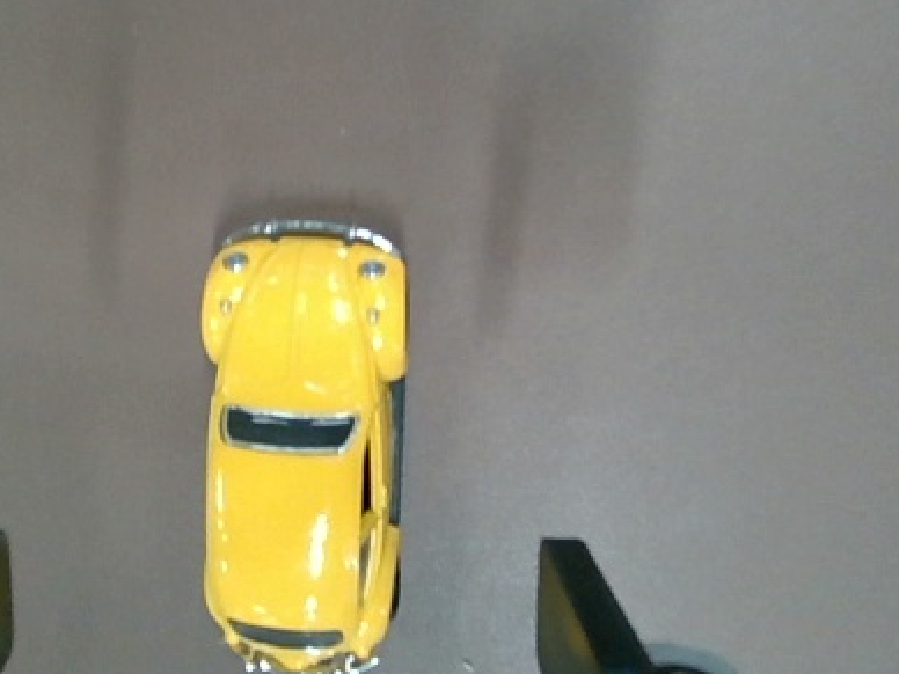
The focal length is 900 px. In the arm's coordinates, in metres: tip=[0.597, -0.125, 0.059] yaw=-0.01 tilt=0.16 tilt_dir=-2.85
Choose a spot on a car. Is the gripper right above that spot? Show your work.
Car: at (300, 455)
Where the gripper would land: (309, 488)
Error right in the image ≈ -0.002 m
Error up in the image ≈ 0.007 m
Image right, in the arm's axes = (cos(yaw), sin(yaw)) = (cos(-0.01), sin(-0.01)) = (1.000, -0.010)
Image up, in the arm's axes = (-sin(yaw), cos(yaw)) = (0.010, 1.000)
Move = error right × image right + error up × image up = -0.002 × (1.000, -0.010) + 0.007 × (0.010, 1.000) = (-0.002, 0.007) m
Goal = tip + move = (0.597, -0.125) + (-0.002, 0.007) = (0.595, -0.118) m
Length of the move = √((-0.002)² + 0.007²) = 0.007 m
Lined up (within 0.02 m)? 0.007 < 0.02, so yes
